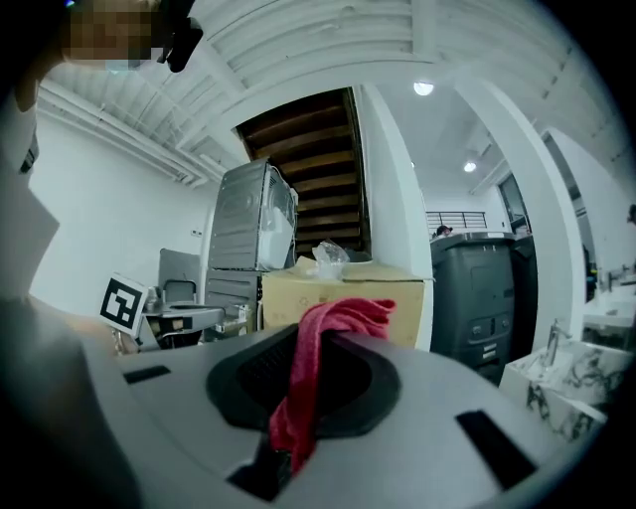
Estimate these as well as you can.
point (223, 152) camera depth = 5.6 ft.
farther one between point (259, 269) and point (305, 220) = Point (305, 220).
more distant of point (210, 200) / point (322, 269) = Point (210, 200).
